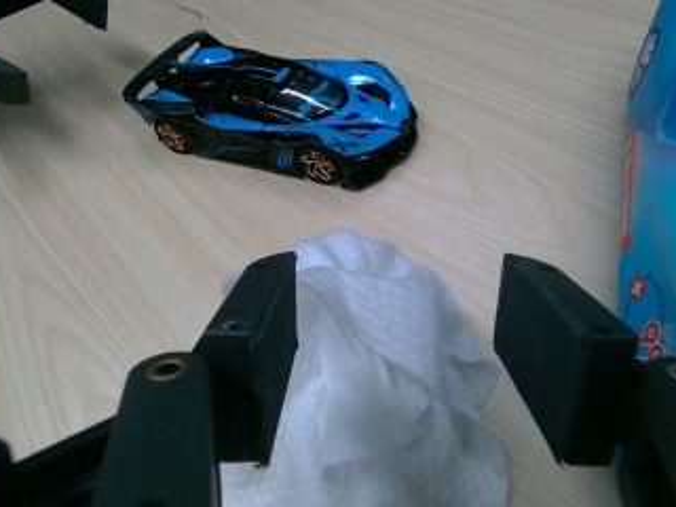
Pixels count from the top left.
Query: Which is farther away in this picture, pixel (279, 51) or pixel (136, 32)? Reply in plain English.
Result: As for pixel (279, 51) and pixel (136, 32), the farther away is pixel (136, 32).
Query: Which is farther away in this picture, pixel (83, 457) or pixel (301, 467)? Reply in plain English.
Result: As for pixel (83, 457) and pixel (301, 467), the farther away is pixel (301, 467).
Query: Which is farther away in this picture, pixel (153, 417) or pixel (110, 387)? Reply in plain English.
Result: As for pixel (153, 417) and pixel (110, 387), the farther away is pixel (110, 387).
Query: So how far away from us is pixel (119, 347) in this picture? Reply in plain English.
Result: Relative to the camera, pixel (119, 347) sits at a depth of 18.0 cm.
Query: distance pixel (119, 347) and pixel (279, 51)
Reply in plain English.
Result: Pixel (119, 347) and pixel (279, 51) are 21.7 cm apart.
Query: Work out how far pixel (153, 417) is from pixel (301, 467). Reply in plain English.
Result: A straight line from pixel (153, 417) to pixel (301, 467) would be 8.6 cm long.
